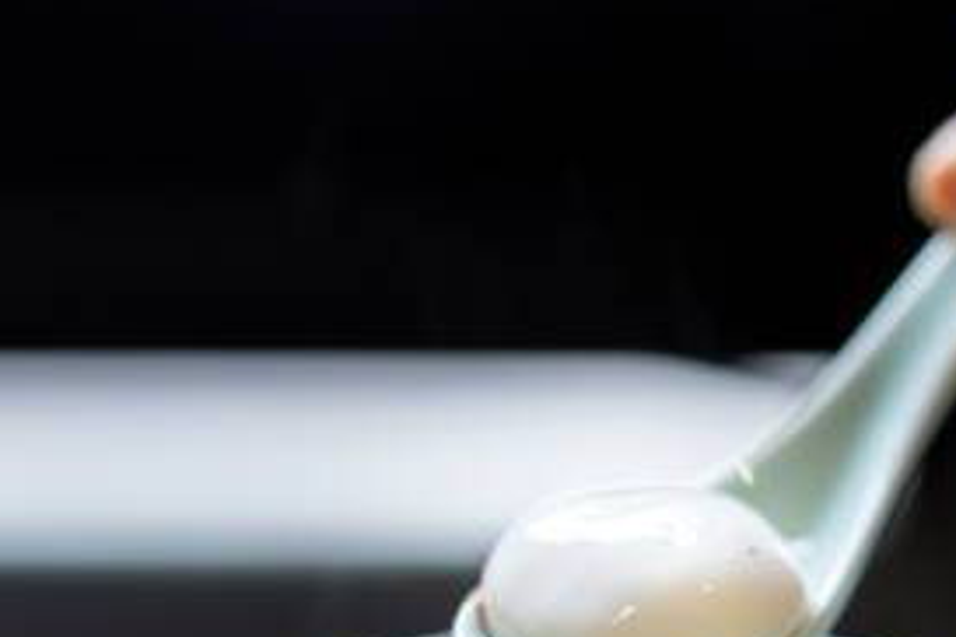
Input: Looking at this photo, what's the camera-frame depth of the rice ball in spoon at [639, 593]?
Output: 45.5 cm
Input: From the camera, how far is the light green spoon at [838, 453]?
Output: 51.5 cm
